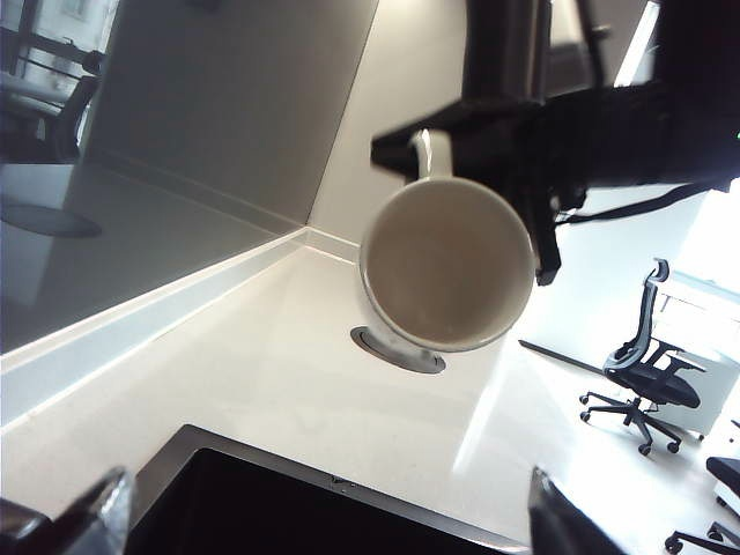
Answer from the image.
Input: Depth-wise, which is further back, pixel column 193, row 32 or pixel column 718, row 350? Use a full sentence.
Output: Out of pixel column 193, row 32 and pixel column 718, row 350, the one further from the camera is pixel column 718, row 350.
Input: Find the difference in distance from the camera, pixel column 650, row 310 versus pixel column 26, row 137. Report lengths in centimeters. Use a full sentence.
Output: The front-to-back separation from pixel column 26, row 137 back to pixel column 650, row 310 is 280.4 centimetres.
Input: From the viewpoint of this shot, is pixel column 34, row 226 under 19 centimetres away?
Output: No.
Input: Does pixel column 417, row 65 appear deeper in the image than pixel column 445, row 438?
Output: Yes.
